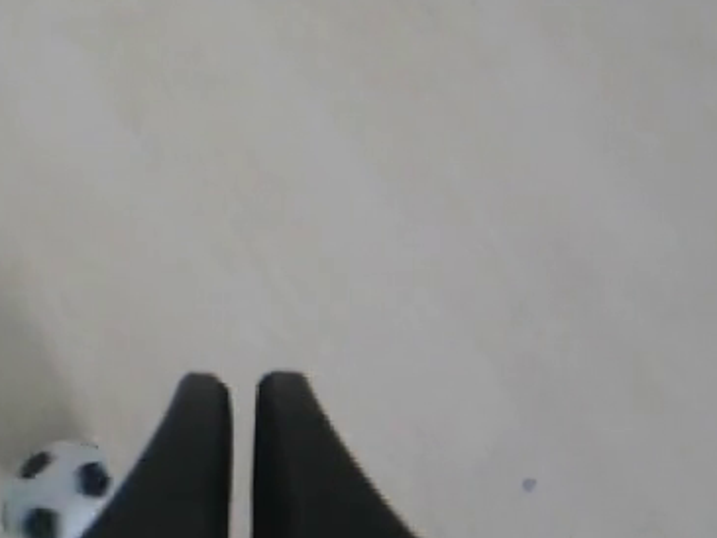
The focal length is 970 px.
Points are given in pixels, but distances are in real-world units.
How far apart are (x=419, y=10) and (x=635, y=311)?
123mm

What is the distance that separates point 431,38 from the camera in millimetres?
320

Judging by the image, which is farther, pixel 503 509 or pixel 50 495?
pixel 503 509

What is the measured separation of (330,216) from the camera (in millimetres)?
313

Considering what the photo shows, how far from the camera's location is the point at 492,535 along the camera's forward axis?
32.8 centimetres

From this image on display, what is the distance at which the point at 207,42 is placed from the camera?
302mm

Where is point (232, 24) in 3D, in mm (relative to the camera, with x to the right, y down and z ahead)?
(-40, -79, 304)

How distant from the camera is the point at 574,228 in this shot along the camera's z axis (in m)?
0.33

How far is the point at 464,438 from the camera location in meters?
0.33

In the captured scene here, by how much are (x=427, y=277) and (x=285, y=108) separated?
72 mm

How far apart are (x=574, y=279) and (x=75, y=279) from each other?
0.16 m

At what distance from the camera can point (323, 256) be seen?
313mm

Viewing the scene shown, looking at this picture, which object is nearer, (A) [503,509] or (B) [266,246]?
(B) [266,246]

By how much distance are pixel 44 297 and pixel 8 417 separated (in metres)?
0.04

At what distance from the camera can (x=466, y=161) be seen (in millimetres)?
324

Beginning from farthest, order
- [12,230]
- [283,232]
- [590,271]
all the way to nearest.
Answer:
[590,271]
[283,232]
[12,230]

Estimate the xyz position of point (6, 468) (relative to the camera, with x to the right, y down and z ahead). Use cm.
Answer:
(-10.6, 6.0, 29.0)

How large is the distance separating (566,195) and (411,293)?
0.06 metres

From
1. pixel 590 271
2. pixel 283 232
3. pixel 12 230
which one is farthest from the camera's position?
pixel 590 271

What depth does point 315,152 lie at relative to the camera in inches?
12.27

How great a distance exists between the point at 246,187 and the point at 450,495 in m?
0.12

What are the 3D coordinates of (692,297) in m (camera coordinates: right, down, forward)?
(0.111, 0.009, 0.344)

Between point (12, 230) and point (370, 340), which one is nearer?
point (12, 230)
